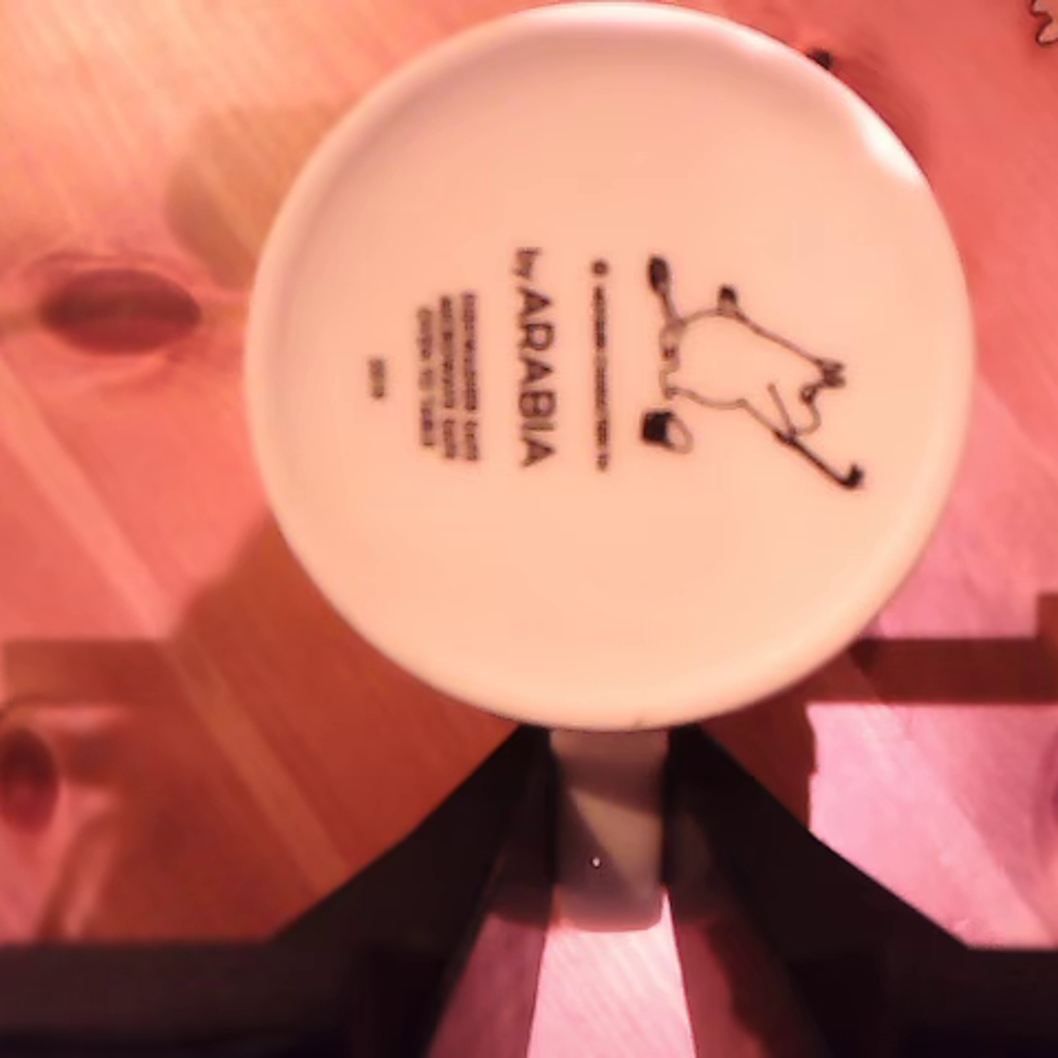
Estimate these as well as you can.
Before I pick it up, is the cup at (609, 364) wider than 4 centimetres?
yes
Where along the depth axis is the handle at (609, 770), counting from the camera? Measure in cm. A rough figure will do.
Maybe 11 centimetres.
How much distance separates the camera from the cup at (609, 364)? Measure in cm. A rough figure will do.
It's 10 centimetres away.
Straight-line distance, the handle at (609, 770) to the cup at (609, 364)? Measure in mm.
Estimated: 46 millimetres.
